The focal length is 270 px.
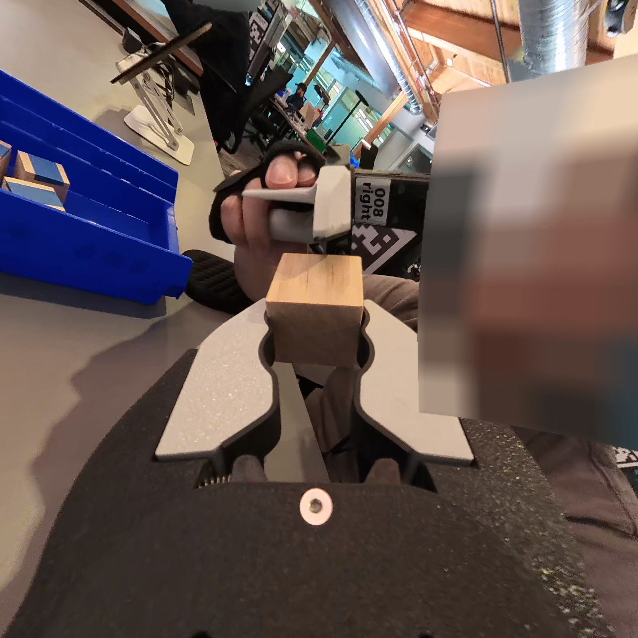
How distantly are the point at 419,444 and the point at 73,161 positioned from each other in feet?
1.702

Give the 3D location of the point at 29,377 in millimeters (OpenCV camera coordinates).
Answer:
(-247, 50, 228)

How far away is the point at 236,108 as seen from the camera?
1771 millimetres

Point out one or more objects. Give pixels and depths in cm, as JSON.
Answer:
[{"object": "blue bin", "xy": [104, 248], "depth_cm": 26.8}, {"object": "tripod stand", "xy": [159, 124], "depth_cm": 71.9}, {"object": "wooden cube", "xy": [315, 293], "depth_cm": 10.7}]

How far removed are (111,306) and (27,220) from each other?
0.374 feet

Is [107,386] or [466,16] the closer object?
[107,386]

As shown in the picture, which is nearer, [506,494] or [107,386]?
[506,494]

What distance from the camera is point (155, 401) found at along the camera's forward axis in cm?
7.3

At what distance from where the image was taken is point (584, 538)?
0.828 ft

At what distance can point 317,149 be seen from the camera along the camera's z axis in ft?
12.534

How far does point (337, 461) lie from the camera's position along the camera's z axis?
0.419m

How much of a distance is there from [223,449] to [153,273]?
0.311 m

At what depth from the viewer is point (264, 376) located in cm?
8.2

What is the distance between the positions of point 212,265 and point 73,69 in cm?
71.3

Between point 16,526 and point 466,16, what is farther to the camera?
point 466,16

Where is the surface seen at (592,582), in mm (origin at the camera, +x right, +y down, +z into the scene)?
(242, 232, 236)

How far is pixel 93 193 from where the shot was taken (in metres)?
0.394

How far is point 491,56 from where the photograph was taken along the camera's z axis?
349.0 cm
